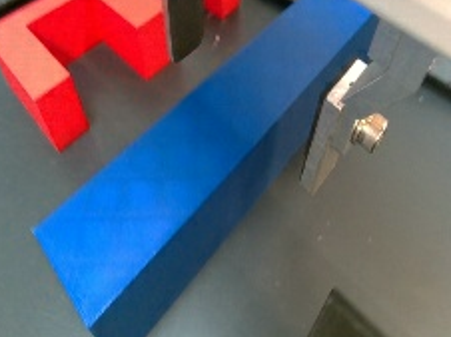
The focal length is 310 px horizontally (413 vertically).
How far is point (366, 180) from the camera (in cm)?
16.5
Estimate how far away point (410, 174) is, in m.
0.167
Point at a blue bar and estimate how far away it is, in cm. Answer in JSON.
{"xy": [132, 238], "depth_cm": 10.8}
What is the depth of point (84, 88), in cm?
20.2
